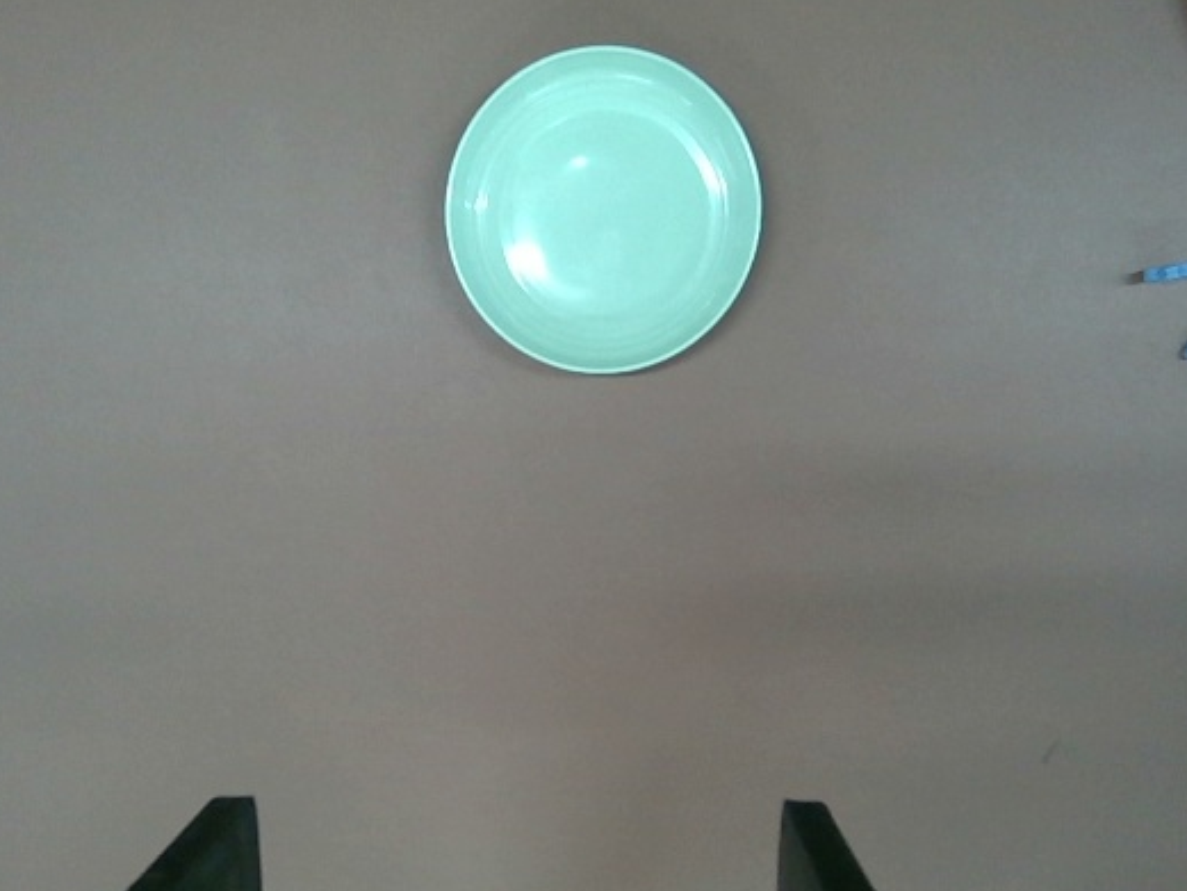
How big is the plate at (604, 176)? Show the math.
Actual span ≈ 19.9 cm
Edge pixels: (602, 46), (602, 372)
Span in the image = 372 - 46 = 326 px
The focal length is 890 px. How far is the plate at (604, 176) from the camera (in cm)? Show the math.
Distance from the camera = focal length · actual span / span in the image = 890 · 19.9 / 326 = 54.3 cm
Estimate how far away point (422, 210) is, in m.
0.583
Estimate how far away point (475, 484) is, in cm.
61.4
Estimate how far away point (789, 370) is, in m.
0.595
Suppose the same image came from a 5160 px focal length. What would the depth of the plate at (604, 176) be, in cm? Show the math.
Distance from the camera = focal length · actual span / span in the image = 5160 · 19.9 / 326 = 315.0 cm
